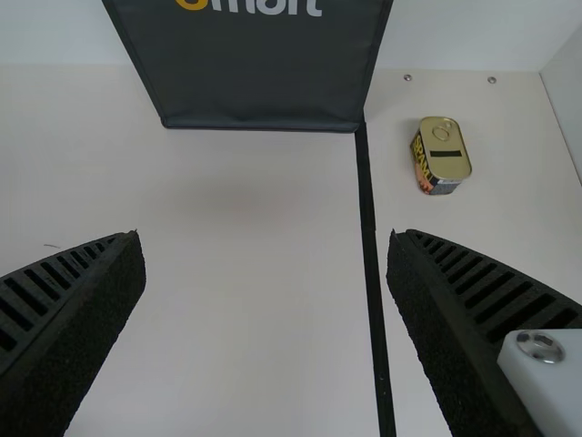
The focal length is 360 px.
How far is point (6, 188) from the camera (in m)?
0.480
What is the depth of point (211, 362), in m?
0.396
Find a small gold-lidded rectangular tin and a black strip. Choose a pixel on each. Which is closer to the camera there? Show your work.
Small gold-lidded rectangular tin: pixel (439, 152), depth ≈ 46.6 cm
Black strip: pixel (385, 404), depth ≈ 38.2 cm
Depths: 38.2 < 46.6
Closer: black strip
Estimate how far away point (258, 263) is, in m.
0.445
